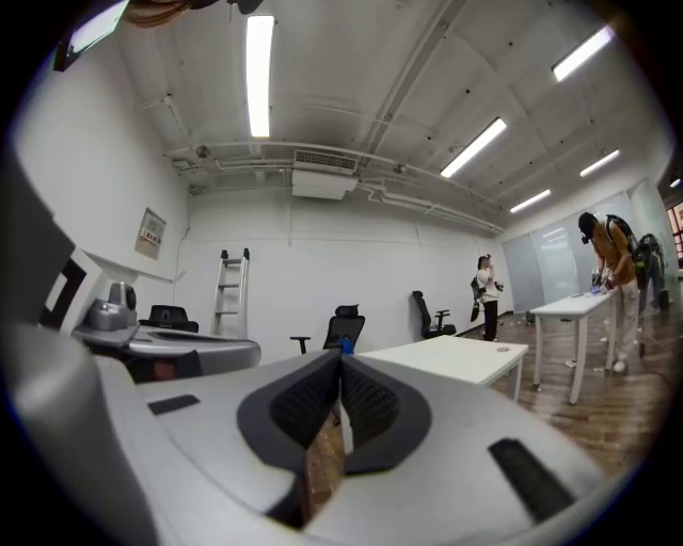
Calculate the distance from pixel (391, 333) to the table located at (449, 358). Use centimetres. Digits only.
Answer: 217.0
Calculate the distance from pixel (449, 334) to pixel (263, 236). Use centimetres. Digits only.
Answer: 359.6
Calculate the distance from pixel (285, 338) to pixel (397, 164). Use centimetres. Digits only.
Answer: 306.7
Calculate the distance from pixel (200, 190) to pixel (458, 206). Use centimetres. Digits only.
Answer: 588.4
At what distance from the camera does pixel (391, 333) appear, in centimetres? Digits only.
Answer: 263.9
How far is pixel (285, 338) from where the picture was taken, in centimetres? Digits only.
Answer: 219.3
